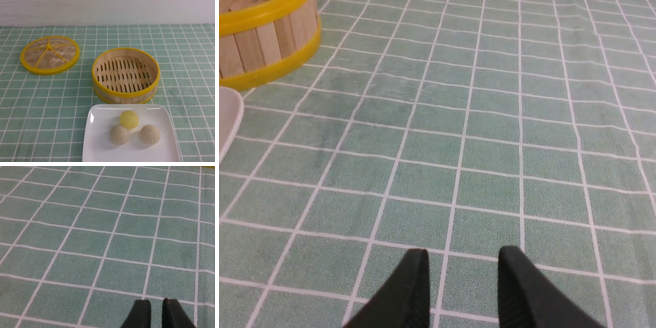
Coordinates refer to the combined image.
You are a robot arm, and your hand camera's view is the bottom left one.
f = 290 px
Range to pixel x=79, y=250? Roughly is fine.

About 32 cm

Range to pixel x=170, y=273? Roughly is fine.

About 29 cm

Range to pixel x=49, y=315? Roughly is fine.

About 26 cm

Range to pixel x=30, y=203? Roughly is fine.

About 38 cm

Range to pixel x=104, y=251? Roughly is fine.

About 32 cm

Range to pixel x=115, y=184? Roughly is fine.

About 41 cm

